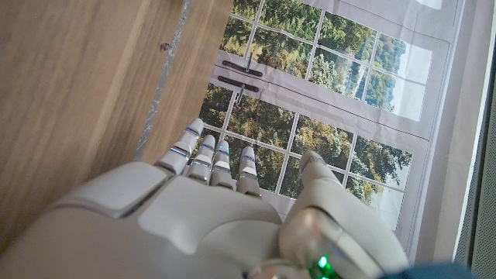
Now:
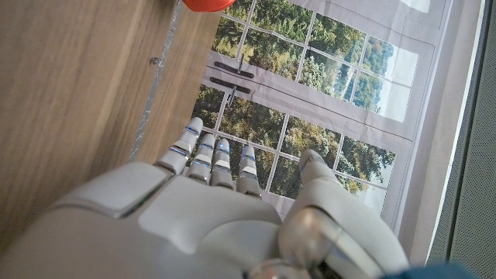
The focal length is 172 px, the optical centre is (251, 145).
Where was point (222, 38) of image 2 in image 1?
[230, 37]
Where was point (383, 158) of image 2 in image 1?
[399, 159]
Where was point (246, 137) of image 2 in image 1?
[255, 136]
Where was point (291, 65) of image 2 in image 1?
[301, 63]
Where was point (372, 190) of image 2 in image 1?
[388, 192]
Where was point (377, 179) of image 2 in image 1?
[393, 181]
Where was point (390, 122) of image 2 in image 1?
[404, 121]
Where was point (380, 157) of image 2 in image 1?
[395, 158]
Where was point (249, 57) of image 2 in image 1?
[258, 56]
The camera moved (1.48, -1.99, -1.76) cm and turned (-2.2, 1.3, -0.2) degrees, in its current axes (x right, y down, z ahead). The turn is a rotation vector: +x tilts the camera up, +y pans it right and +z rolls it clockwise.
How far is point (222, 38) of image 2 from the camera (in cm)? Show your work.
Match in image 1: (230, 37)
Lens distortion: small, but non-square pixels can throw off triangulation
Estimated depth ≈ 53.3 cm
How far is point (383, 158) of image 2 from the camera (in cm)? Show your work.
Match in image 1: (399, 159)
Lens distortion: small
Without the rotation = (399, 159) rotated by (2.2, -1.3, 0.2) degrees = (392, 153)
Disparity in x = 392 − 383 = 9 px, too small to triangulate
Estimated depth ≈ 58.2 cm
